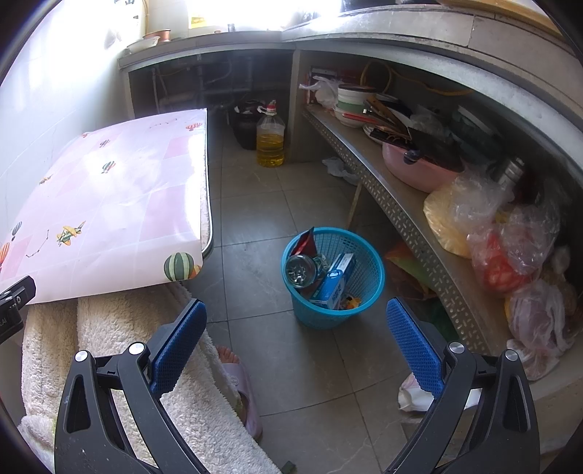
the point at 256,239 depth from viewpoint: 0.851m
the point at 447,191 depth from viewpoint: 0.411m
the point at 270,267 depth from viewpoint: 0.770m
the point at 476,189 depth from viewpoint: 0.346m
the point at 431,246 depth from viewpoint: 0.384m
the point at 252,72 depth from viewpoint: 1.182m
